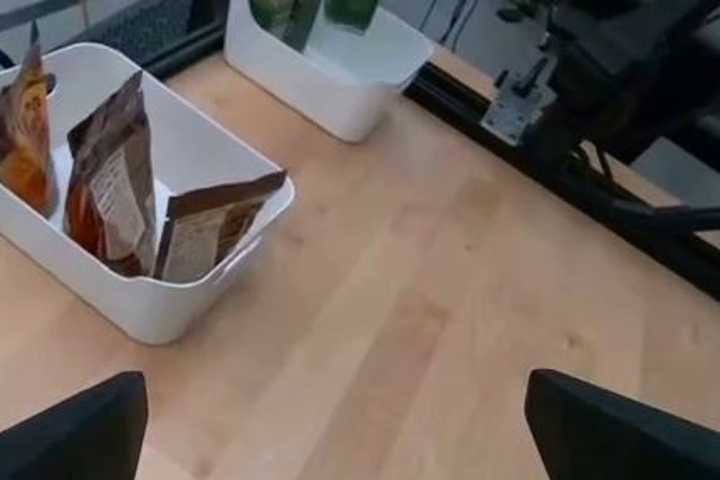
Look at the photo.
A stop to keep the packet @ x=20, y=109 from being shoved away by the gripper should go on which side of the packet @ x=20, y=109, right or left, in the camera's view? left
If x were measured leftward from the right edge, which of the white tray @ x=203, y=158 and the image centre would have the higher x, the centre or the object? the object
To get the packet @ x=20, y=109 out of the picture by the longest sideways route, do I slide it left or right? right
